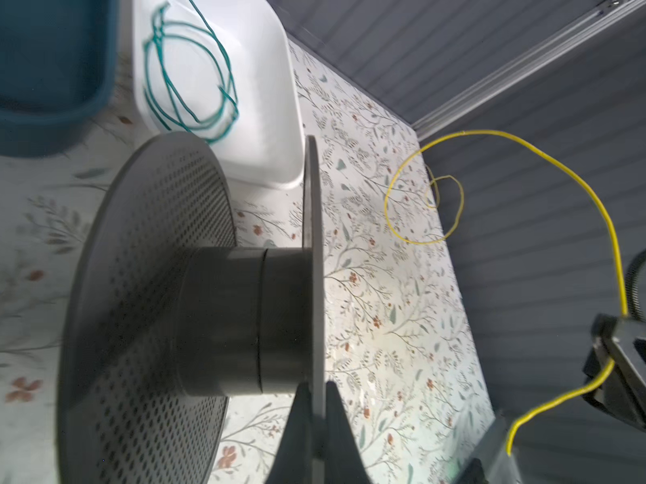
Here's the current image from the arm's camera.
camera to the spot at (311, 376) distance pls
In cm, please. -> 8
From this vantage point, how far off is the spot at (419, 53), in cm? -> 60
From the viewpoint of this shot, is the spot at (399, 46) under 36cm away? -> No
How far is the spot at (311, 376) located from the spot at (419, 53), in cm? -> 70
how far away is the spot at (458, 179) from the camera in this shot
In cm, please. -> 77
Is the spot at (571, 423) more than 100cm from where the picture was taken? -> No
Along the viewing direction, how far away is the spot at (460, 188), in cm? -> 76
